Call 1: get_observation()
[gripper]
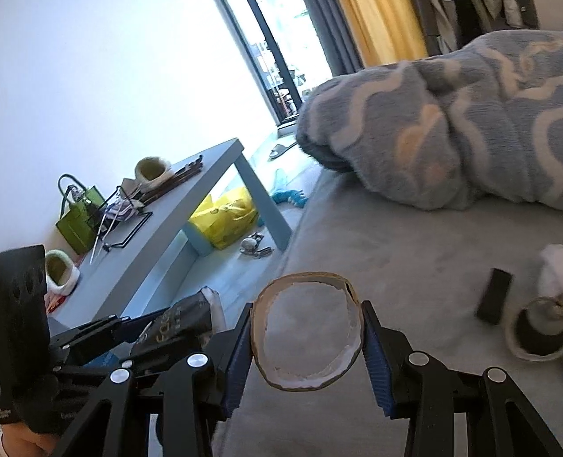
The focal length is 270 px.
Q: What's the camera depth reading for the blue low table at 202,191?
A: 66.8 centimetres.
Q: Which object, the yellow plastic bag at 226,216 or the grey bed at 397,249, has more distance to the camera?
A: The yellow plastic bag.
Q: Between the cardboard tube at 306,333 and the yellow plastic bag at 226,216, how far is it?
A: 106.1 centimetres.
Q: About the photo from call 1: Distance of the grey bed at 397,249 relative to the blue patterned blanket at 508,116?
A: 18.1 centimetres.
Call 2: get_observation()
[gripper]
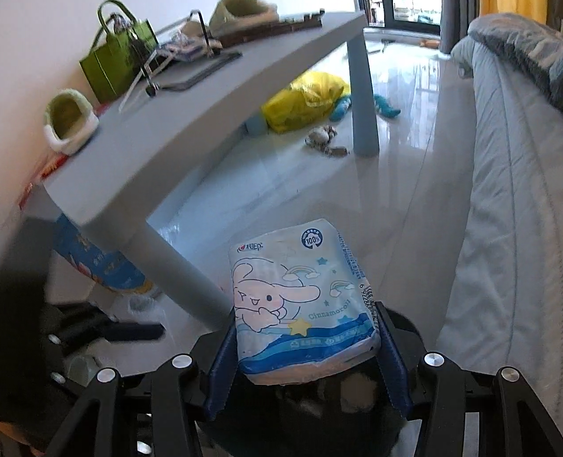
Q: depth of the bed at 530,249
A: 13.9 centimetres.
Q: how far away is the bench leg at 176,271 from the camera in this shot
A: 31.9 centimetres.
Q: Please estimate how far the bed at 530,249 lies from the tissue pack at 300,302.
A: 18.0 centimetres.
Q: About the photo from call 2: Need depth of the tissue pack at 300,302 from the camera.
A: 10.7 centimetres.
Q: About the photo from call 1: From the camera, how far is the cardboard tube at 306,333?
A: 21.0 centimetres.
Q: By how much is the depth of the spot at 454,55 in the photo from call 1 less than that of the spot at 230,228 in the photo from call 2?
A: 55.7 centimetres.
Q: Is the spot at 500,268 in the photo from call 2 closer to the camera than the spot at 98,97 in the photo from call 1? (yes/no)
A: Yes.
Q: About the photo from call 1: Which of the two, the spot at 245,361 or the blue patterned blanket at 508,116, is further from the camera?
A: The blue patterned blanket at 508,116.
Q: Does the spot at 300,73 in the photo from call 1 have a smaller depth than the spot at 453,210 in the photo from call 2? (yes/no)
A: No.
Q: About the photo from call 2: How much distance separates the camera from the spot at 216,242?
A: 76.6 centimetres.
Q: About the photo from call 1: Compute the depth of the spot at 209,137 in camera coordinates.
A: 152.9 centimetres.
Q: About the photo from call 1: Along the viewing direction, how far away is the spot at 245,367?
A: 9.2 centimetres.
